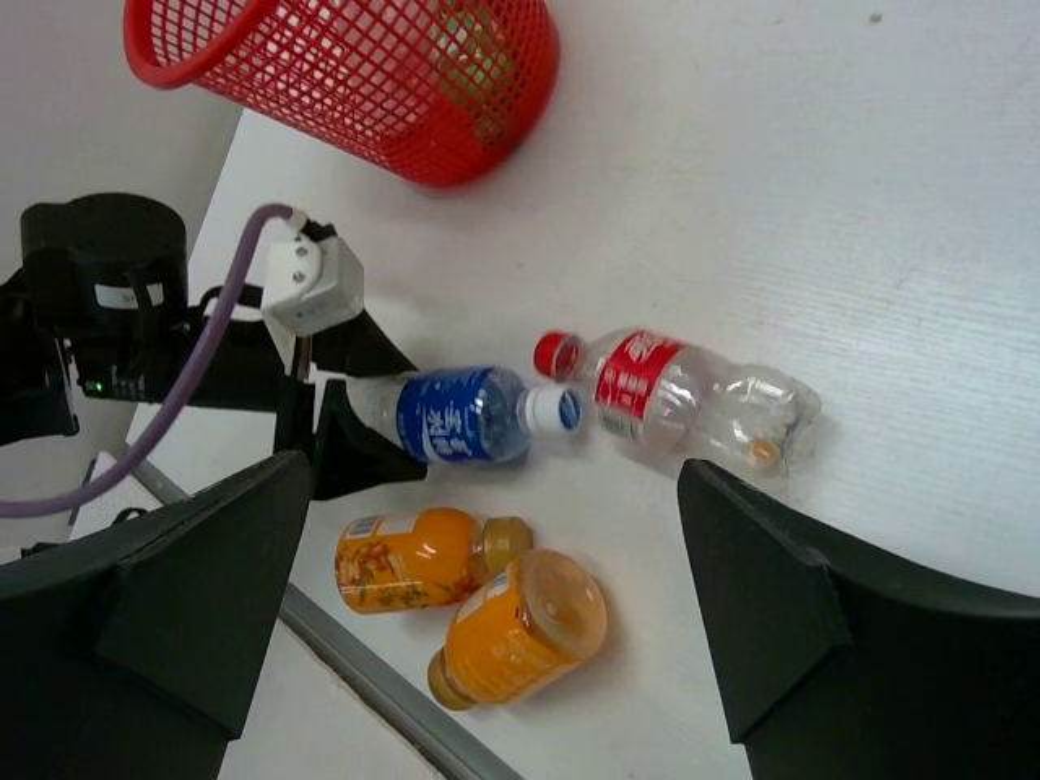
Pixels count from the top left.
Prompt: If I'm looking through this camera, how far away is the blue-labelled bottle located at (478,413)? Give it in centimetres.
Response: 36.1 centimetres

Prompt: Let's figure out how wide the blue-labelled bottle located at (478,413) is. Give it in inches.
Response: 2.2 inches

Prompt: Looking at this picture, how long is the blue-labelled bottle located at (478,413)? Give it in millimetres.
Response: 141 millimetres

